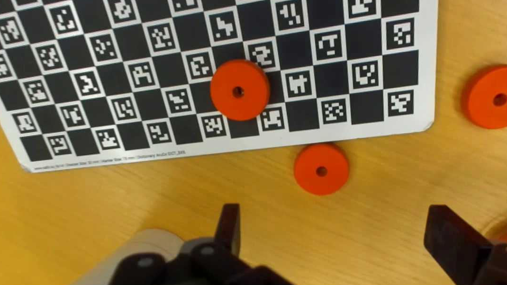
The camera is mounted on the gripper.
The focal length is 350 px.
Prompt: Measured side to side, is the orange circle at (239, 83) larger than 0.066 metres?
Response: No

Prompt: Distance of the checkered board from the lens? Use metres. No need to be exact. Leave out the unit.
Response: 0.23

Prompt: Taking depth into account, what's the distance between the orange circle at (239, 83) and the orange disc at (497, 98)? Use metres. No need to be exact. Leave out the unit.
Response: 0.15

